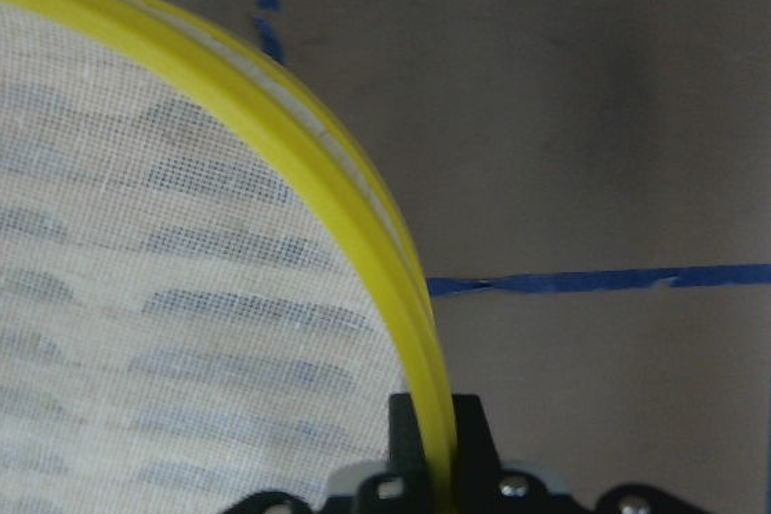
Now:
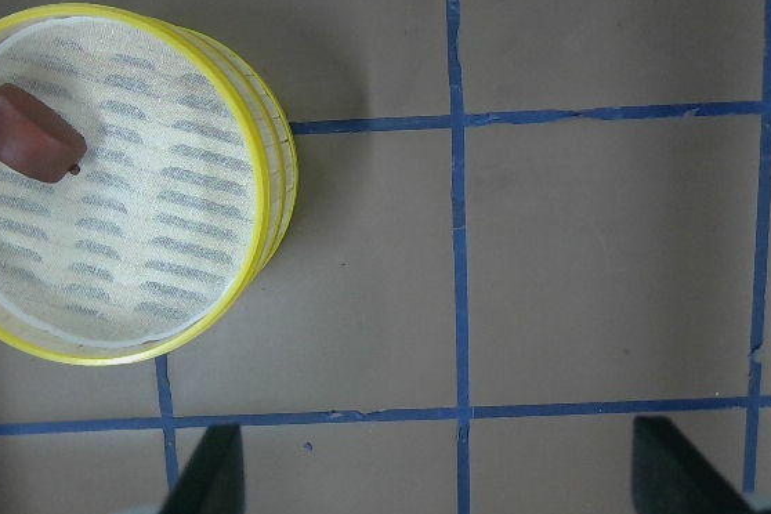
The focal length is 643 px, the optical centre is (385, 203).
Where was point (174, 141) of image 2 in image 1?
out of view
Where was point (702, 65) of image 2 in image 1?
[682, 208]
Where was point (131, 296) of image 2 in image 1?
out of view
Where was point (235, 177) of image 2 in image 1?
out of view
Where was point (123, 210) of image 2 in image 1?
out of view
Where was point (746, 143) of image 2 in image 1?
[753, 326]
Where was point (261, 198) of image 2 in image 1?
out of view
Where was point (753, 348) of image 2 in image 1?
out of view
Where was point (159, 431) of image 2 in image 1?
out of view
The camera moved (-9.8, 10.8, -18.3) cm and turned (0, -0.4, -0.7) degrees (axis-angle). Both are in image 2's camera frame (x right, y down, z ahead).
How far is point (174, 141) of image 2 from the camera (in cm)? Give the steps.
Same point in image 1: out of view, so can't triangulate
Depth ≈ 41.7 cm
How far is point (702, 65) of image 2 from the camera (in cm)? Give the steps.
Same point in image 1: (682, 208)
Lens distortion: small
With the camera's turn undone = (682, 208) rotated by (0, 0.4, 0.7) degrees = (687, 212)
Disparity in y = 212 − 65 = 147 px
Pixels from centre = 212 − 203 = 9 px
Depth = (focal length × move down − pixels from centre × move ahead) / disparity = (643 × 10.8 − 9 × (-18.3)) / 147 = (6944.4 − (-164.7)) / 147 = 7109.1 / 147 = 48.4 cm
